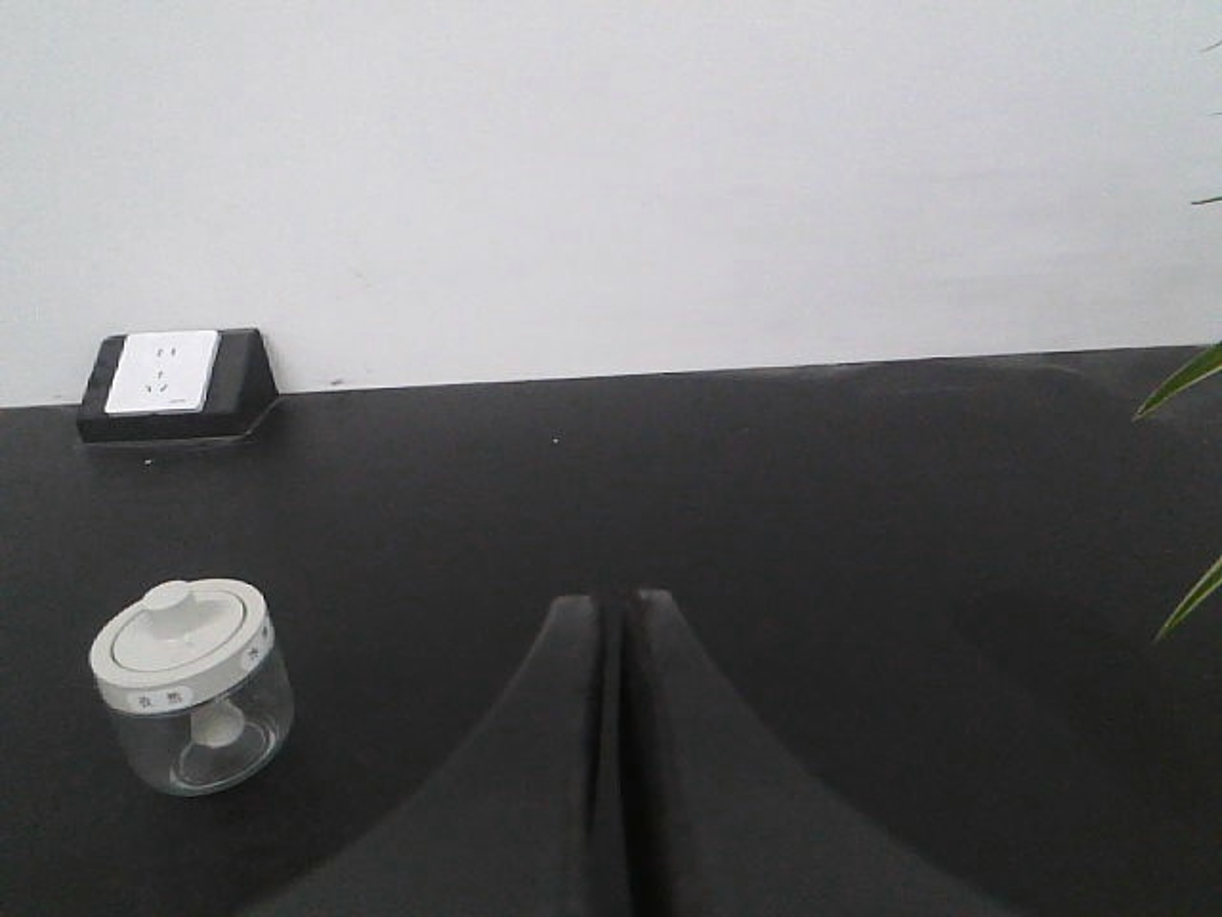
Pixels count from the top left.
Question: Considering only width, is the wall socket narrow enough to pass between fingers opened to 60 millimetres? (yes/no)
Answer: No

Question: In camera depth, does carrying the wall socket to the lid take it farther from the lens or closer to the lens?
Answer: Closer

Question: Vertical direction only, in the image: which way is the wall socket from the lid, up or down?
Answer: Up

